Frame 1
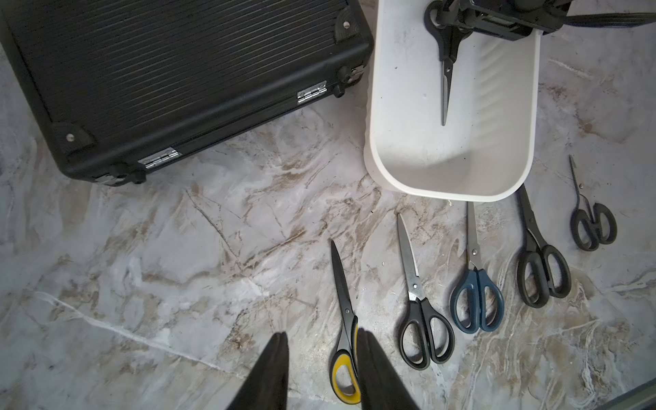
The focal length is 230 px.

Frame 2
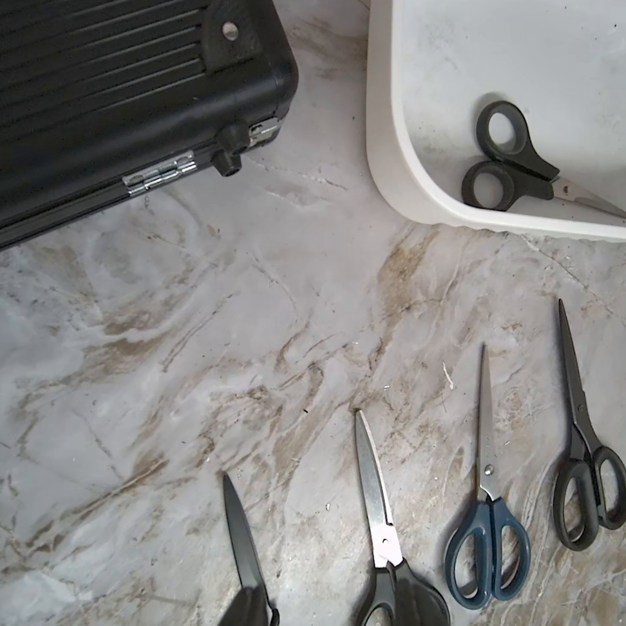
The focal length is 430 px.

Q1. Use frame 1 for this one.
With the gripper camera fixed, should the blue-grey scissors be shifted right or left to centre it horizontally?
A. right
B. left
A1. B.

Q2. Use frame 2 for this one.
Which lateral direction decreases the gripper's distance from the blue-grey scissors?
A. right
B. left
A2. A.

